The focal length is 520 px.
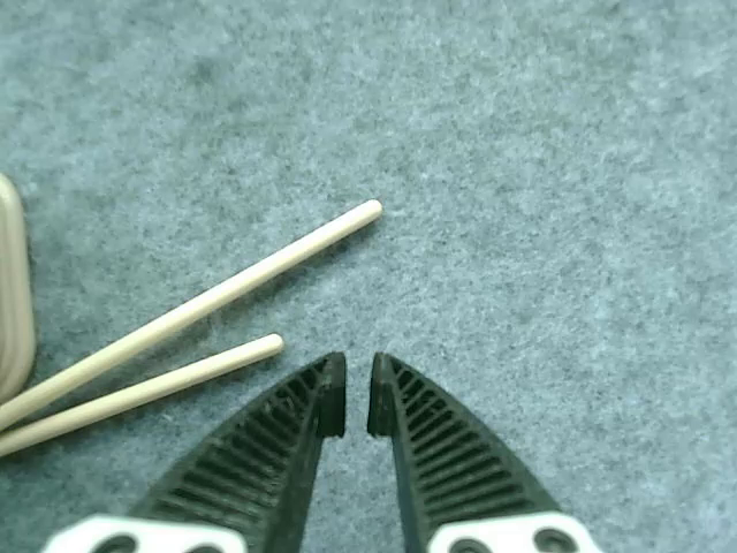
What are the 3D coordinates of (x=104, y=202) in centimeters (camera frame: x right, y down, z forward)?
(-11.0, -2.9, 22.3)

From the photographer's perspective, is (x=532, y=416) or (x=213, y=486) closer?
(x=213, y=486)

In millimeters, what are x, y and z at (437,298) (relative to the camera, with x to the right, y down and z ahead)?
(31, 12, 222)

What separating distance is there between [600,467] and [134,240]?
0.214 meters

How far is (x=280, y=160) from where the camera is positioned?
8.94 inches

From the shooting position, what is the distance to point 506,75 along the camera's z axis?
236 mm

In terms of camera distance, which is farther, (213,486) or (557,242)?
(557,242)

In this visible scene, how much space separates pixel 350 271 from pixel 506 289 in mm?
67

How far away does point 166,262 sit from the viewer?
22.0 centimetres

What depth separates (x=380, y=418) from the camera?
12.3 centimetres

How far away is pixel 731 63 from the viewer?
9.40 inches

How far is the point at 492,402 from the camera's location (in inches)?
8.50

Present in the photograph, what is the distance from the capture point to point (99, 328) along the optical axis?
0.705 ft

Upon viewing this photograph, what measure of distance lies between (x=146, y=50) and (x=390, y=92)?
0.359 ft

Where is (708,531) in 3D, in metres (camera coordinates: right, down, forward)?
(0.140, 0.106, 0.210)

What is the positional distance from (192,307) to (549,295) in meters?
0.146

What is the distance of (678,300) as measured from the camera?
0.225 meters

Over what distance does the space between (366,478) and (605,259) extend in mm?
136

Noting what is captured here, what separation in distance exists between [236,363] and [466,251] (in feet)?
0.347

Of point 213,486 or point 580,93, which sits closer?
point 213,486

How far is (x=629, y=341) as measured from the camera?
0.221 m
